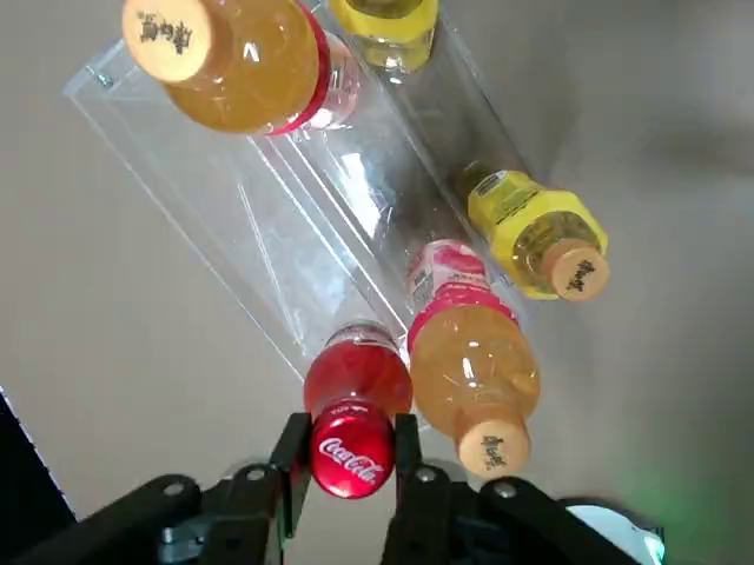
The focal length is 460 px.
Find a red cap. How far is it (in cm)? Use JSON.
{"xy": [351, 436], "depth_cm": 13.3}
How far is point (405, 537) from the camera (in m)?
0.08
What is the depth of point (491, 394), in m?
0.19
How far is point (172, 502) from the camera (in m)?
0.10
